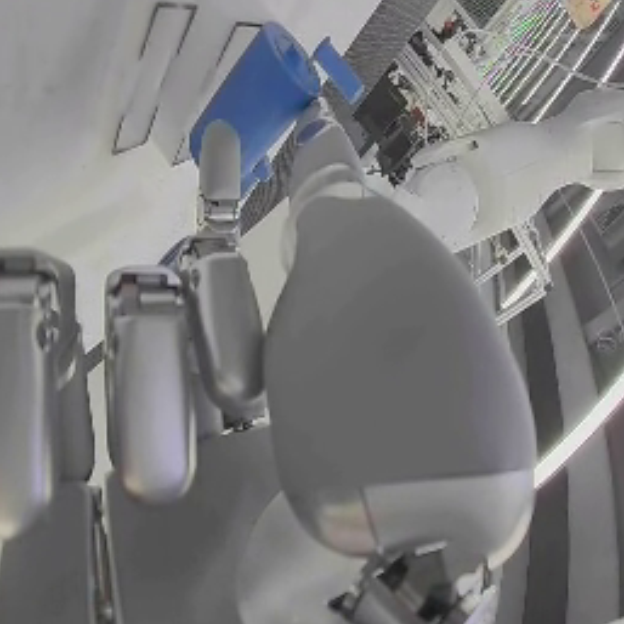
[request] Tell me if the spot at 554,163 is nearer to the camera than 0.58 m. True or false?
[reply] True.
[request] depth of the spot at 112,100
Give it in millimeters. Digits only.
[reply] 95
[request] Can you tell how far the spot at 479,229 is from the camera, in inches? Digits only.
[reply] 14.5
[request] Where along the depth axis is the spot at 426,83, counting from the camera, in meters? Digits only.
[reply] 1.157
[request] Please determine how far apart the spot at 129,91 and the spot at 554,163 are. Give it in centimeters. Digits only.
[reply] 45.7
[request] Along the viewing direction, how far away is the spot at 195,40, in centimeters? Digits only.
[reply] 9.4
